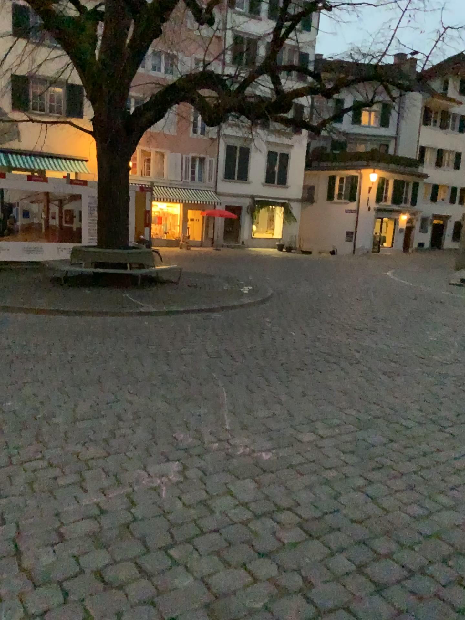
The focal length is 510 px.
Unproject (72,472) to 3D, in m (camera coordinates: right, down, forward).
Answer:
(-0.87, 0.93, 2.82)

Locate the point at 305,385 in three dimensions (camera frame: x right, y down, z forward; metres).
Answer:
(0.67, 0.74, 4.66)

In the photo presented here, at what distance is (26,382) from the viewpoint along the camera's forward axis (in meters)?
4.31

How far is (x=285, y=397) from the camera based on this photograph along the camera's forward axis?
4312 millimetres

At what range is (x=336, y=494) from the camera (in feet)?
8.95

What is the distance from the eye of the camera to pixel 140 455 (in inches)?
121

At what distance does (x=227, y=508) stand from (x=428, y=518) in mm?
1002

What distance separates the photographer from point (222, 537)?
7.44ft

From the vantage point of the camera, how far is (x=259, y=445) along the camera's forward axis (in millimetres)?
3303

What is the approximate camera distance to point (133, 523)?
2342mm

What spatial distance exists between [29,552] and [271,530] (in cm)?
104

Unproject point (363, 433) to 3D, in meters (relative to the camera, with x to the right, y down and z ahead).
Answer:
(0.93, 0.92, 3.61)

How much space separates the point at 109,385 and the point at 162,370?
0.63 metres

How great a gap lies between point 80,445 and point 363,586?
1.88 meters

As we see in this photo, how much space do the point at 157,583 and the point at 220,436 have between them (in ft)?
4.95

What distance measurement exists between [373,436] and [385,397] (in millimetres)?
932

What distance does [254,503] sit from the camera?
8.44 feet

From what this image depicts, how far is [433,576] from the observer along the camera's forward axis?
6.86ft
